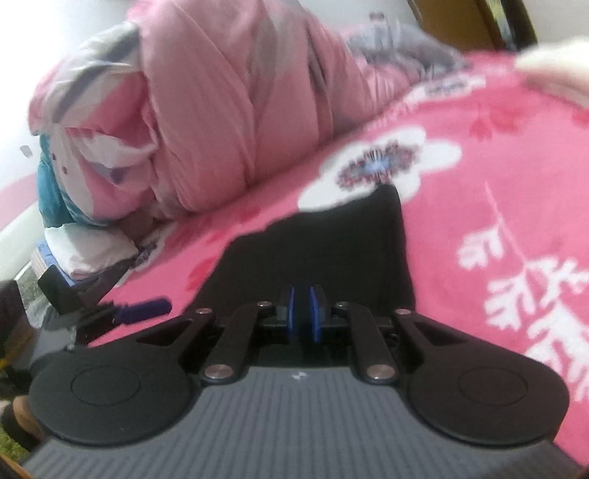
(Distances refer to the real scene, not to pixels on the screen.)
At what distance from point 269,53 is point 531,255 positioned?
0.44 metres

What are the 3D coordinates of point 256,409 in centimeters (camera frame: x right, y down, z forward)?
(-0.9, 3.6, 4.6)

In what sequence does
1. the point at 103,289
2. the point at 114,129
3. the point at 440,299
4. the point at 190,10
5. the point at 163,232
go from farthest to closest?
1. the point at 163,232
2. the point at 103,289
3. the point at 114,129
4. the point at 190,10
5. the point at 440,299

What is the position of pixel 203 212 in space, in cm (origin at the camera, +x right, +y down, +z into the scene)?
(-22.3, -4.3, 60.7)

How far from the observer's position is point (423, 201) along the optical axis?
0.816 feet

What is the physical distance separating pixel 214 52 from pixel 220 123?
121mm

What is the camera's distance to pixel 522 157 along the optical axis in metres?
0.21

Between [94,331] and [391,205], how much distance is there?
30.2 cm

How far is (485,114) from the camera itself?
0.34m

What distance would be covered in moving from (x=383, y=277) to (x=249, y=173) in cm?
41.0

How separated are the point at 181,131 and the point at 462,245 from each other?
1.399 ft

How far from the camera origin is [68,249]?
0.53 metres

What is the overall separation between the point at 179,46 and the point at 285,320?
420 millimetres

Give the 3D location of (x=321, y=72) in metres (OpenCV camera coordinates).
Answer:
(0.041, -0.306, 0.471)

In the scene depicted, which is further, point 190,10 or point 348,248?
point 190,10

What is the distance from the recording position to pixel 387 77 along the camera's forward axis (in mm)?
594

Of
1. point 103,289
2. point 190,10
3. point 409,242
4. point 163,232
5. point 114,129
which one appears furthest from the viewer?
point 163,232

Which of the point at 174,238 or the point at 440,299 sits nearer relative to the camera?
the point at 440,299

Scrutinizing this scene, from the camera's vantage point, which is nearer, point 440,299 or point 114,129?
point 440,299

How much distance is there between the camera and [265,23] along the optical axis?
349 mm

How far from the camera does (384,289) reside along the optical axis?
17.3 cm

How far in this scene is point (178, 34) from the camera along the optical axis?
0.31 m

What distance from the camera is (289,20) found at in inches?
14.37
